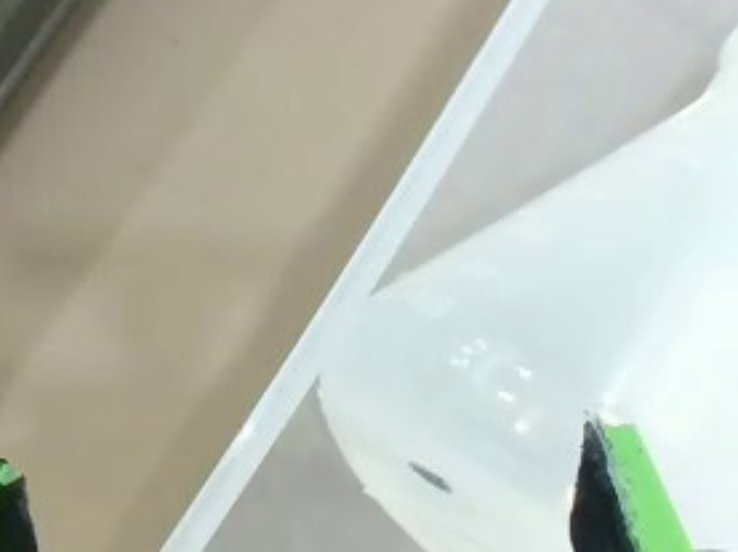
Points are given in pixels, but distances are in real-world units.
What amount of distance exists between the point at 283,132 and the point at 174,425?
0.081 meters

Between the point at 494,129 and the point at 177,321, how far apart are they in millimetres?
101

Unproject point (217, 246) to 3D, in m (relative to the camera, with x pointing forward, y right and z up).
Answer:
(0.246, -0.039, 0.007)

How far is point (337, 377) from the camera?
18.9cm

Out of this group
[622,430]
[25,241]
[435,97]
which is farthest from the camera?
[435,97]

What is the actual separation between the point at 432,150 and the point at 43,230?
10.9 cm

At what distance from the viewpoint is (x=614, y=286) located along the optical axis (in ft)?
0.636

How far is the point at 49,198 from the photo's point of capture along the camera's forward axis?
0.776 feet

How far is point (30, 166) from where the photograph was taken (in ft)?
0.774

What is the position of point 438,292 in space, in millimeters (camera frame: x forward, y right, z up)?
(189, 14, -3)

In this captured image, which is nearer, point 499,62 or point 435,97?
point 499,62

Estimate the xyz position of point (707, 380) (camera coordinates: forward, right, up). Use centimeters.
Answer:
(19.5, 7.2, -2.2)

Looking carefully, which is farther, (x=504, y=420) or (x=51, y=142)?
(x=51, y=142)

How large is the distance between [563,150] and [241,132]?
9.2cm

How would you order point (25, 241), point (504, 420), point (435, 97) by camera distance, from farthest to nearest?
point (435, 97) > point (25, 241) > point (504, 420)

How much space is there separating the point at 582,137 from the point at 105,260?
0.451ft

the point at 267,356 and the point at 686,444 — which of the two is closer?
the point at 686,444

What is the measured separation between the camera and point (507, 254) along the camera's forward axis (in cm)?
19.5

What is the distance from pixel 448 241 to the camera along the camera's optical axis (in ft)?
0.855

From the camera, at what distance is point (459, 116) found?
0.186 meters

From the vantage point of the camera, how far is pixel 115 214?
0.240 metres

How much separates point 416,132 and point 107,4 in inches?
3.54

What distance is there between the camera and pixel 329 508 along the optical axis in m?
0.250
